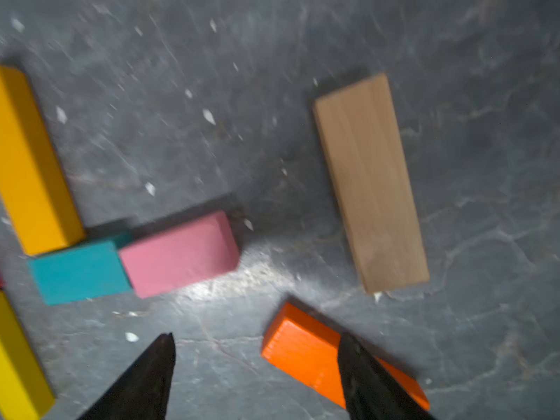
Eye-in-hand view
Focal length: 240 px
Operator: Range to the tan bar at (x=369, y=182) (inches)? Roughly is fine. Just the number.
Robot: 4
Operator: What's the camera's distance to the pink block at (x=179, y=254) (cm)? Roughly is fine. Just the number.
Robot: 13
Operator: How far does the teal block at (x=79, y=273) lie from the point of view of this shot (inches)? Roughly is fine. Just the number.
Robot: 5
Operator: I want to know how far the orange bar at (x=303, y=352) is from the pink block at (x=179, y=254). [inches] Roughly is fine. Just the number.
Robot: 3
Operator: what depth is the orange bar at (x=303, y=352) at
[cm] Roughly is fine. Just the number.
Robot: 13
